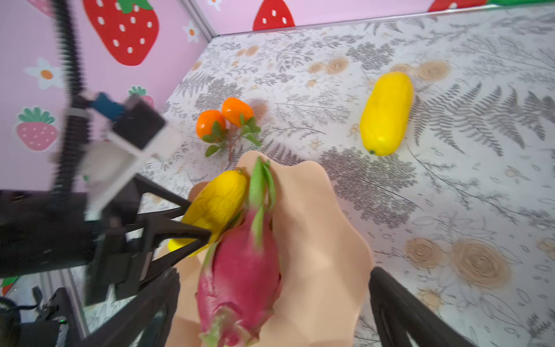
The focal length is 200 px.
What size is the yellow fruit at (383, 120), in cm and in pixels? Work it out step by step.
Actual span ≈ 11.2 cm
Opposite edges: (374, 154), (399, 71)
Span in the image = √((399 - 374)² + (154 - 71)²) = 87 px
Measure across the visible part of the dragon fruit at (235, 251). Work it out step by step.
Actual span ≈ 7.3 cm
Opposite edges: (210, 247), (279, 260)
Span in the image = √((279 - 210)² + (260 - 247)²) = 70 px
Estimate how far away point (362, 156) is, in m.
0.271
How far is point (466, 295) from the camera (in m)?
0.174
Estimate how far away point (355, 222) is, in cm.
23.8
